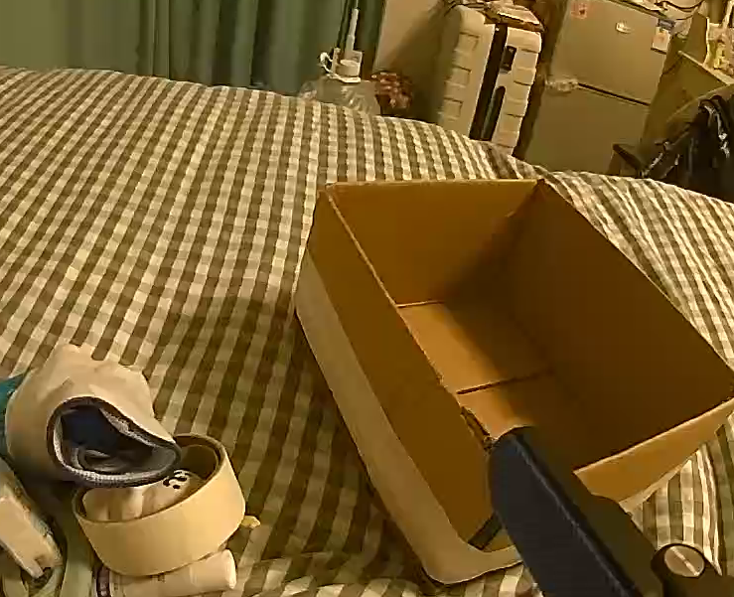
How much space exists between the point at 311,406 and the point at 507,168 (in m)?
0.405

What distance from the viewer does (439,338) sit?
1.414 feet

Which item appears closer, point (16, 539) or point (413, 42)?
point (16, 539)

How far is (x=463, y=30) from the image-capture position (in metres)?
1.658

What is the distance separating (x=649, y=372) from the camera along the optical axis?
35.9 centimetres

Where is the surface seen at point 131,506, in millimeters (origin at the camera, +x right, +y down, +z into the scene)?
(-103, 97, 255)

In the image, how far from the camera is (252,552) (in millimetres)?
278

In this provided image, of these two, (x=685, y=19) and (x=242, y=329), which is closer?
(x=242, y=329)

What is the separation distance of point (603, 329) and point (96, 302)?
34.4 centimetres

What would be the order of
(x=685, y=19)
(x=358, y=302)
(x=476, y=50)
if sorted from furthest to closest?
(x=685, y=19) > (x=476, y=50) > (x=358, y=302)

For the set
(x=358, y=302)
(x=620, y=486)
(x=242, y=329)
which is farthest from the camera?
(x=242, y=329)

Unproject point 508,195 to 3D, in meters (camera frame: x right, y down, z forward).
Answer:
(0.101, -0.070, 0.421)

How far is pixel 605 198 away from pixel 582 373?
31.7 centimetres

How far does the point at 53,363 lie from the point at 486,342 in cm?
29.1

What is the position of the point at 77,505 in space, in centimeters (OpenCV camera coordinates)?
(-13.1, 10.1, 25.5)

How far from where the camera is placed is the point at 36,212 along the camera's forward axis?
44.3 centimetres

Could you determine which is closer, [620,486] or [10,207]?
[620,486]

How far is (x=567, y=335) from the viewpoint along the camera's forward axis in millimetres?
421

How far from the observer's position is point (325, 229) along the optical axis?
34.8 centimetres

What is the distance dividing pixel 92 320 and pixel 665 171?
127.8 centimetres

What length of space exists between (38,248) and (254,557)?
0.950 ft

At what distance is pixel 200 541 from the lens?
243 millimetres

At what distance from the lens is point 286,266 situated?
17.97 inches
